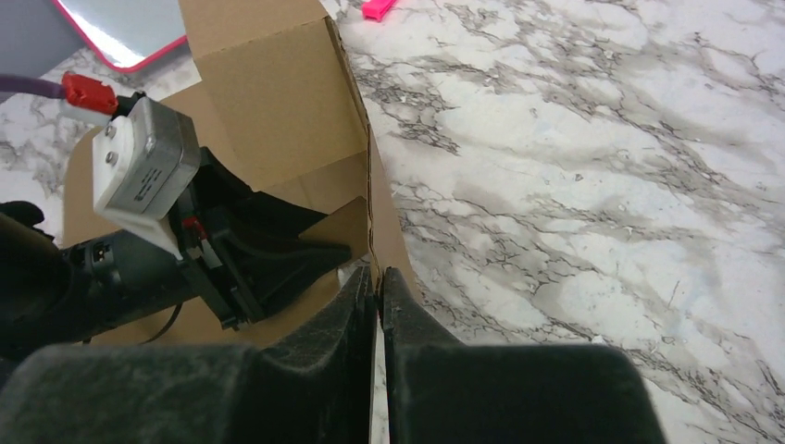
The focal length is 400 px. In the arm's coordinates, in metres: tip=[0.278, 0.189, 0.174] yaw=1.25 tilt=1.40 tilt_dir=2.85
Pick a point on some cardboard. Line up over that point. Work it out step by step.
Cardboard: pixel (273, 106)
Spot straight below the gripper: (428, 362)
Gap right in the image ~ -0.045 m
Gap up in the image ~ 0.076 m
Image right, in the arm's axes = (cos(yaw), sin(yaw)) = (cos(1.25), sin(1.25)) = (0.315, 0.949)
Image up, in the arm's axes = (-sin(yaw), cos(yaw)) = (-0.949, 0.315)
Move = gap right * image right + gap up * image up = -0.045 * (0.315, 0.949) + 0.076 * (-0.949, 0.315) = (-0.086, -0.019) m
Goal = tip + move = (0.278, 0.189) + (-0.086, -0.019) = (0.192, 0.170) m
Distance to move = sqrt((-0.086)**2 + (-0.019)**2) = 0.088 m
Lined up already (within 0.02 m)? 0.088 >= 0.02, so no
